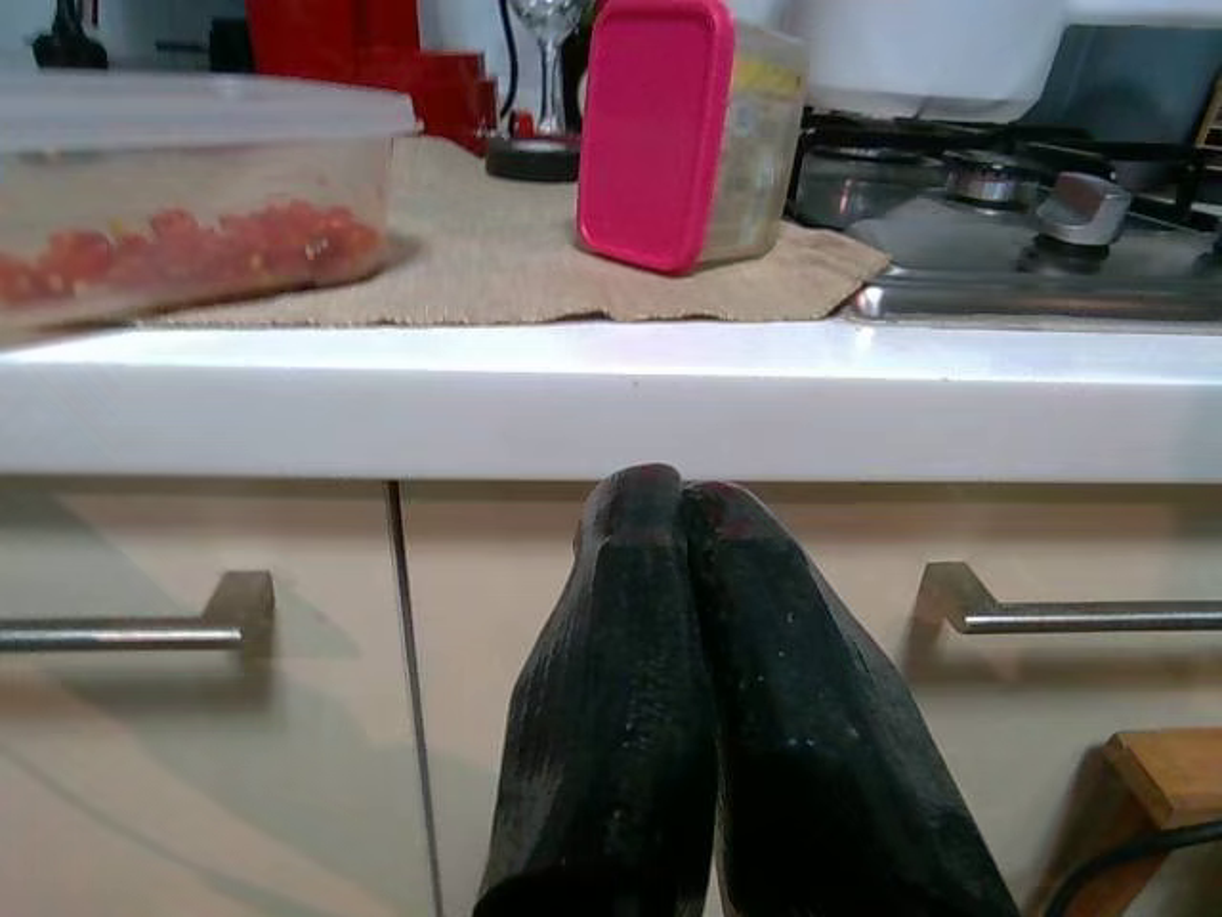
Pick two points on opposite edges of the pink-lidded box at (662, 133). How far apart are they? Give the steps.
Real size ≈ 8.8 cm
Edges: (583, 125), (795, 147)
Size in pixels = √((795 − 583)² + (147 − 125)²) = 213 px
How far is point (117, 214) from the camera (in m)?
0.207
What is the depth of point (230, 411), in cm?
21.4
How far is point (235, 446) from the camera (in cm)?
21.8
